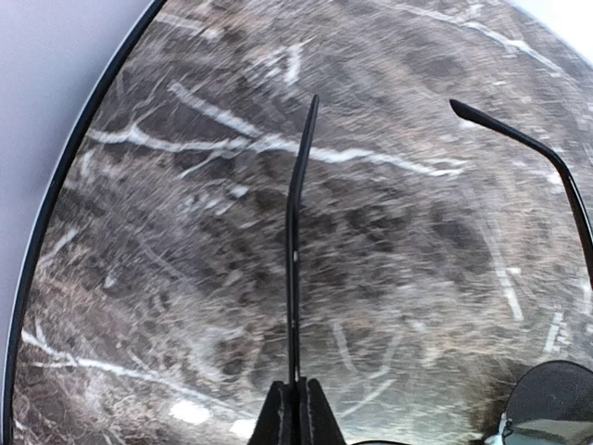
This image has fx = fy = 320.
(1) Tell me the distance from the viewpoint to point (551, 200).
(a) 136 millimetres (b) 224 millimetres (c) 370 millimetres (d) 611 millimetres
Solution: b
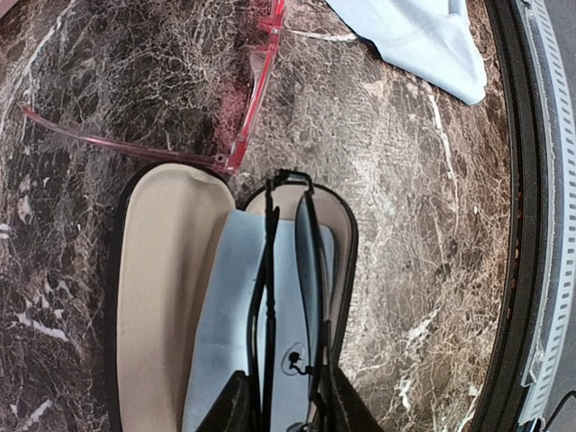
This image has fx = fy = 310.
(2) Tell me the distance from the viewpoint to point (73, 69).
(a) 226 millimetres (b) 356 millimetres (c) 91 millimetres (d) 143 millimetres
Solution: d
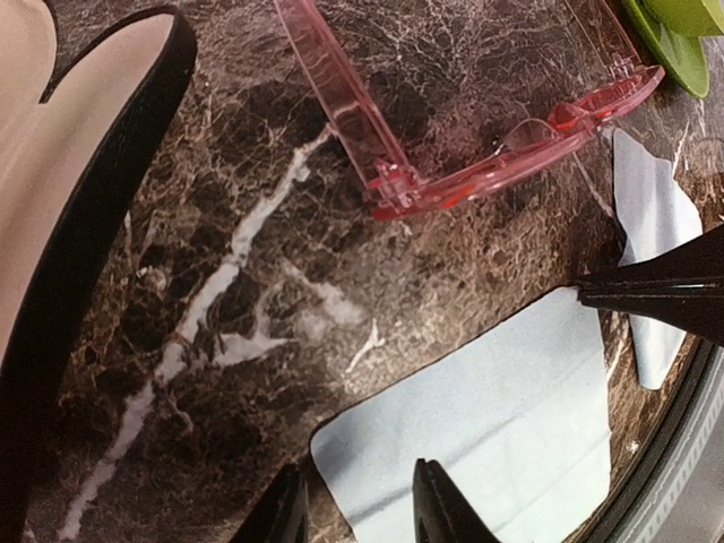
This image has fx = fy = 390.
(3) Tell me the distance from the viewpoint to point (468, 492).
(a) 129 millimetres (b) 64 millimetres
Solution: a
